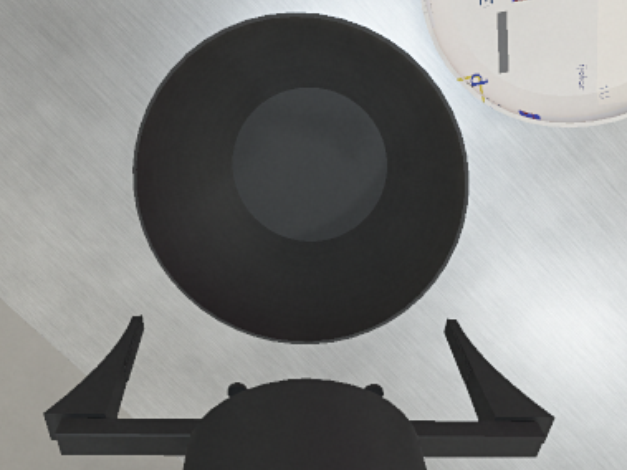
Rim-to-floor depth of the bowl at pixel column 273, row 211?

0.055 metres

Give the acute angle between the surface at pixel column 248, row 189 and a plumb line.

90°

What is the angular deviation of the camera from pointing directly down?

19°

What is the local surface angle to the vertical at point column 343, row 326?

7°

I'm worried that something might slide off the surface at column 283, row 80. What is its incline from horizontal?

46°

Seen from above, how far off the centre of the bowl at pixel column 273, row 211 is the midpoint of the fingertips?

0.036 metres

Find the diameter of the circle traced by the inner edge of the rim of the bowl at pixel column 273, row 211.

0.131 metres

